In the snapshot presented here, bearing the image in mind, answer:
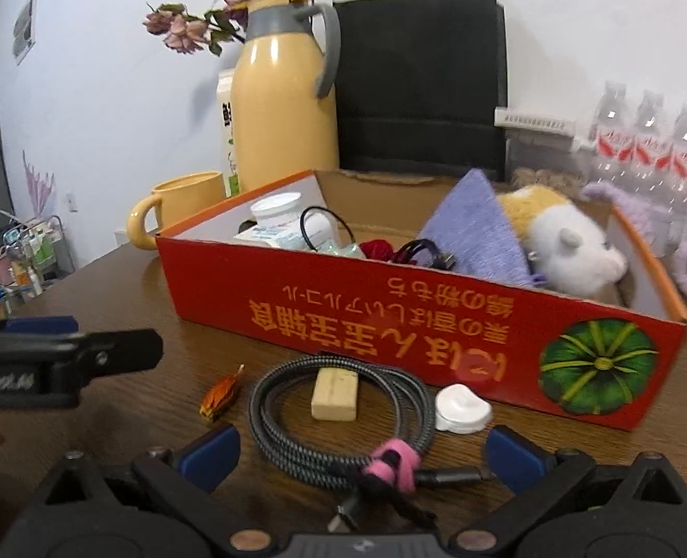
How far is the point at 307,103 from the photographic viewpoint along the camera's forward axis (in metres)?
0.426

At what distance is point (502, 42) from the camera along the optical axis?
399 millimetres

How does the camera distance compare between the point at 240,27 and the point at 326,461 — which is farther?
the point at 240,27

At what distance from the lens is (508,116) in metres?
0.391

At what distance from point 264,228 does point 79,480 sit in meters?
0.238

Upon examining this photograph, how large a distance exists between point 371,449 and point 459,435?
42 mm

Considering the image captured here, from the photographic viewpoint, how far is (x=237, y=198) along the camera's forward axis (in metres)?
0.323

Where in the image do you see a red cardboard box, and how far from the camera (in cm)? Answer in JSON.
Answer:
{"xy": [364, 320], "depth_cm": 19.5}

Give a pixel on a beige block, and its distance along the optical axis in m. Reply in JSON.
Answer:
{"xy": [335, 401], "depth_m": 0.178}

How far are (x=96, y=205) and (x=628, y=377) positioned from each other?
1.538m

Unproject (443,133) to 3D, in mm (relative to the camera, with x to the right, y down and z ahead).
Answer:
(129, -199, 479)

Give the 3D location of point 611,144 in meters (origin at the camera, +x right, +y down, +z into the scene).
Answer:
(0.359, -0.202, 0.411)

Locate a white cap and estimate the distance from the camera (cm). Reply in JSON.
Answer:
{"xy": [462, 408], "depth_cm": 16.9}

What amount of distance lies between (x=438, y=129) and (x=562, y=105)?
0.208 metres

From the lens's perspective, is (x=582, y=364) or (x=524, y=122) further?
(x=524, y=122)

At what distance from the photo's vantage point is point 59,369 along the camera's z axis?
0.089 metres

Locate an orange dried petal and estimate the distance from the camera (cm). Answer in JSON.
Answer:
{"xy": [220, 395], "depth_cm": 18.7}

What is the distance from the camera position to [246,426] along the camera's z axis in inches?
7.07

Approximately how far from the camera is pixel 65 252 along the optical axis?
1475mm

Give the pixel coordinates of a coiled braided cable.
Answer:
(264,419)

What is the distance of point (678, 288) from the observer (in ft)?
0.934

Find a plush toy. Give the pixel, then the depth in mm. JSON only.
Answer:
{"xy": [565, 243], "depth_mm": 192}

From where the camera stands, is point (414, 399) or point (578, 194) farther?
point (578, 194)
